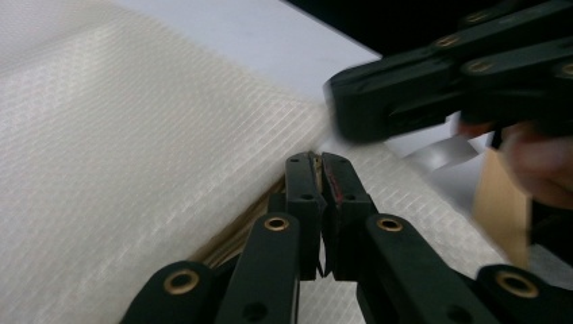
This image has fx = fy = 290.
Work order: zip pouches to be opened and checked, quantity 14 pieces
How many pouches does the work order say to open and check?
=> The work order calls for 14 pieces.
please estimate depth for the surface at (302,33)
(Unit: inches)
=> about 12 inches
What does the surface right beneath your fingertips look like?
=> It is a white, flexible material with a fine raised texture.
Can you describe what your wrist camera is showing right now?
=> My black gripper jaws are close together over a white, textured piece of material with a tan-brown strip running along it. Another black gripper-like part reaches in from the upper right, blurred. Behind it on the right are what look like fingers and a tan, wood-coloured piece.
What is the distance between the camera and the surface at (12,132) (inches)?
=> about 5 inches
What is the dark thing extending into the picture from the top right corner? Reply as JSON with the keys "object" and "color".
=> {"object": "gripper-like mechanical part", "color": "black"}
Estimate the camera's range to the bag near (134,147). (Unit: inches)
=> about 5 inches
